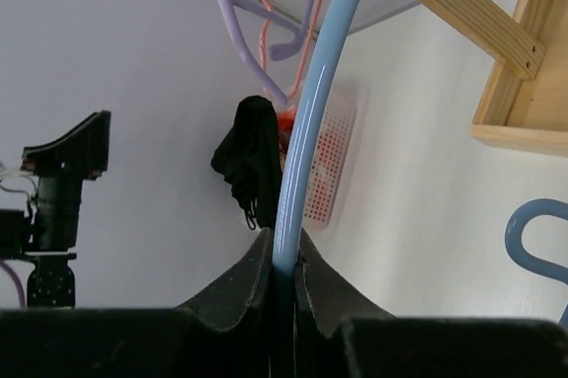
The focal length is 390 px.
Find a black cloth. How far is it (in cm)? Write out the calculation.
Location: (246, 157)
Opposite edges: (240, 103), (252, 228)
Size in the image = √((252 - 240)² + (228 - 103)²) = 126 px
True size ≈ 27.2 cm
Distance from the camera = focal length × true size / size in the image = 390 × 27.2 / 126 = 84.2 cm
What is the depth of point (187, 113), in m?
0.913
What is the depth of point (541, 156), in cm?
47.6
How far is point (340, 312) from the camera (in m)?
0.072
